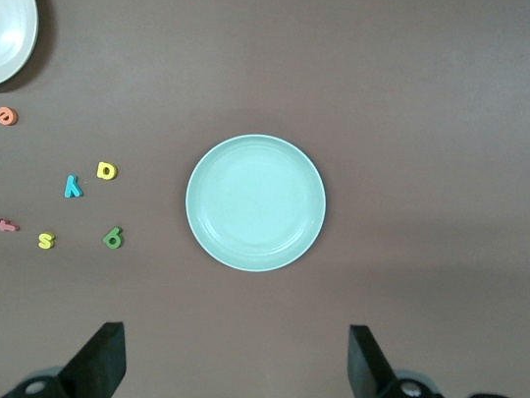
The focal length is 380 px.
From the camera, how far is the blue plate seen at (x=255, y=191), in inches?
That's 22.0 in.
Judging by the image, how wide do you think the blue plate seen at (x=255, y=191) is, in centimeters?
Around 19.9 cm across.
